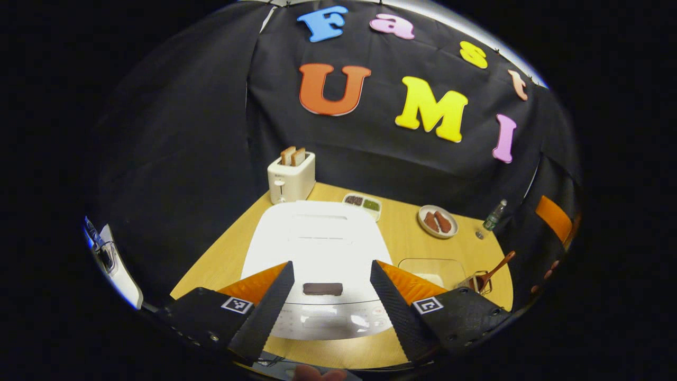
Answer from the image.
<question>Estimate the real-world distance between the point at (454, 102) and the toaster seen at (290, 177). (in inches)</question>
<answer>about 29.7 inches</answer>
<question>At which pixel can you see the divided dish, and how far away, in inches?</question>
<answer>(362, 203), 23.8 inches</answer>
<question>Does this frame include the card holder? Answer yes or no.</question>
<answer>no</answer>
<question>How far does the camera sit from the point at (310, 75), in inches?</question>
<answer>about 21.9 inches</answer>
<question>What depth does the camera see the point at (338, 71) at, in inches?</question>
<answer>about 21.2 inches</answer>
